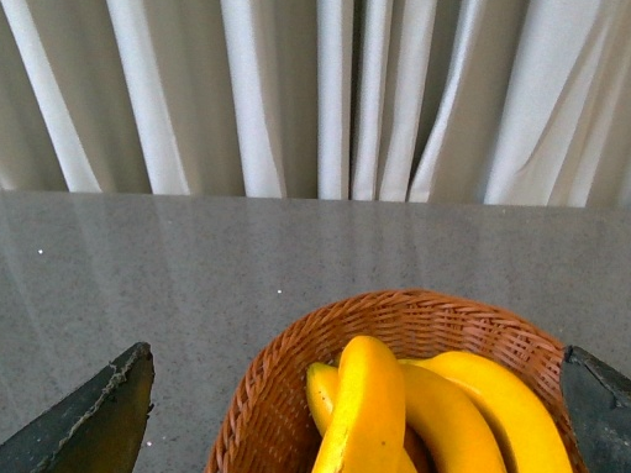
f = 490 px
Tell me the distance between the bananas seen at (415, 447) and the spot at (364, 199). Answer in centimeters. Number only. 41.5
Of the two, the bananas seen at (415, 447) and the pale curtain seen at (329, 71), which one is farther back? pale curtain
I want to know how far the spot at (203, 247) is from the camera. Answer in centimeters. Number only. 58.0
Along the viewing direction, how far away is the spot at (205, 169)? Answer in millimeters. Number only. 701
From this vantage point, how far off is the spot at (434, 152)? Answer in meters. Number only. 0.617
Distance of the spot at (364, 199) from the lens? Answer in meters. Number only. 0.679
